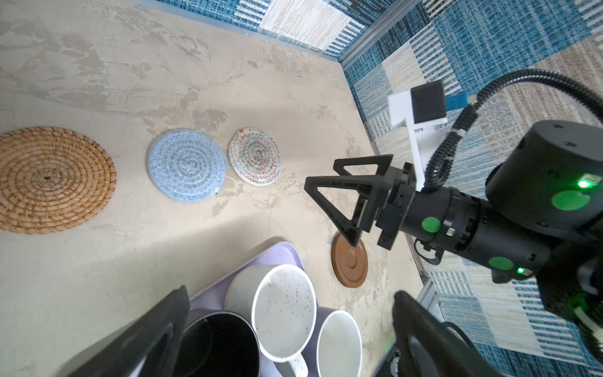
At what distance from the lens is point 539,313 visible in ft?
1.635

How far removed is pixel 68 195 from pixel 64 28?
208mm

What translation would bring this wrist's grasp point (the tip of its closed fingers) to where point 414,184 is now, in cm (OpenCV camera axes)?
(11.4, -4.9, 9.7)

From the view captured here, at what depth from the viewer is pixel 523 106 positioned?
1.511ft

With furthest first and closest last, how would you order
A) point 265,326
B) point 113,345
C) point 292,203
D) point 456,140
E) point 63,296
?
point 292,203 > point 265,326 > point 63,296 > point 456,140 > point 113,345

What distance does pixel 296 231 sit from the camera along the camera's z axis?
398 mm

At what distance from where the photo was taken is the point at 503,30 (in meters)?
0.463

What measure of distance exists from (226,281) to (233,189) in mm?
129

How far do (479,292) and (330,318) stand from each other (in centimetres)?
54.2

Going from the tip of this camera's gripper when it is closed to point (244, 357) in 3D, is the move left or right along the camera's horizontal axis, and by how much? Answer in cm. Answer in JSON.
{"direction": "left", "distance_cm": 4.5}

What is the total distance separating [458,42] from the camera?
52.4cm

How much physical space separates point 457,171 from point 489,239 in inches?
19.06

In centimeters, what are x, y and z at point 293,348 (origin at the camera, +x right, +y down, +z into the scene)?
(0.4, 17.5, 23.6)

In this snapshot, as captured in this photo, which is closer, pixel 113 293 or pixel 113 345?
pixel 113 345

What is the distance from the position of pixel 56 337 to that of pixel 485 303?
85.9 cm

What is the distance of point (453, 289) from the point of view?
0.623m

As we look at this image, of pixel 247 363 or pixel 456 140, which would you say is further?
pixel 247 363

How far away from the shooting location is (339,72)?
682 mm

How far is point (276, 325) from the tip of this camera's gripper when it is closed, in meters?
0.234

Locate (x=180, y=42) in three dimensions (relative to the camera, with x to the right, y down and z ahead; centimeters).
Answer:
(-18.7, -22.4, 36.2)

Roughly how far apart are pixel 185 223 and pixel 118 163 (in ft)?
0.346

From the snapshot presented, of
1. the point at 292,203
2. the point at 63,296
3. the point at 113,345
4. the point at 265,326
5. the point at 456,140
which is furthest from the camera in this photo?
the point at 292,203

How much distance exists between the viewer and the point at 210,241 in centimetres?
30.1

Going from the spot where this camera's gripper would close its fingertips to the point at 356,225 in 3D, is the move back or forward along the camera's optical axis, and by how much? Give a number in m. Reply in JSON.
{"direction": "forward", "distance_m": 0.103}

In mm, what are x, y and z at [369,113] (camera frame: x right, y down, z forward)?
(274, -220, 725)

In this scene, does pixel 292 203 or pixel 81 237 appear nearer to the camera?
pixel 81 237

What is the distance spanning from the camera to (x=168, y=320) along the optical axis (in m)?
0.080
